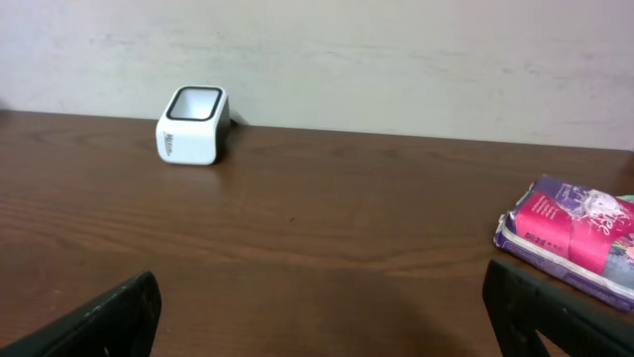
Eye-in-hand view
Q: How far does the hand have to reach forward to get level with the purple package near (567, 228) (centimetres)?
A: 18.9 centimetres.
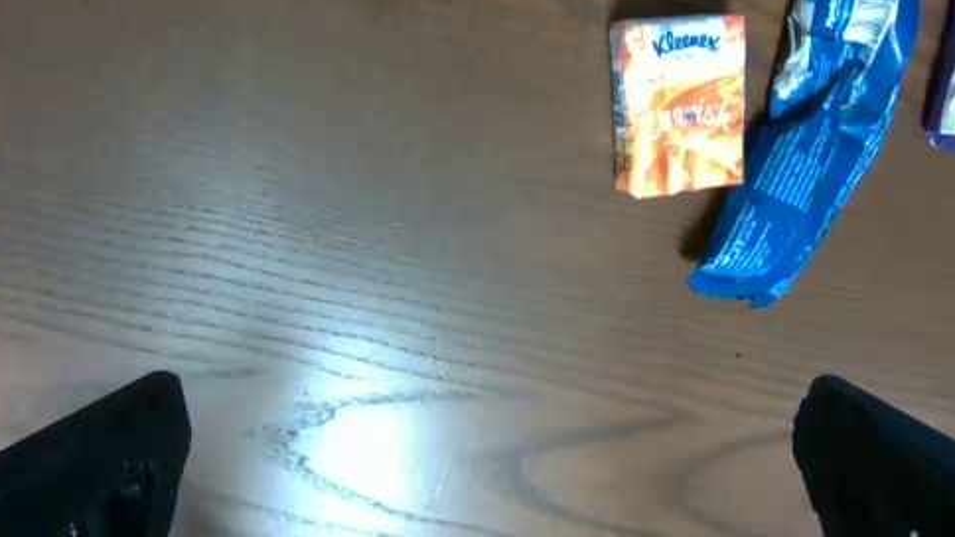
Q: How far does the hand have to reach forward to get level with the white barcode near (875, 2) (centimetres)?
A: 20.7 centimetres.
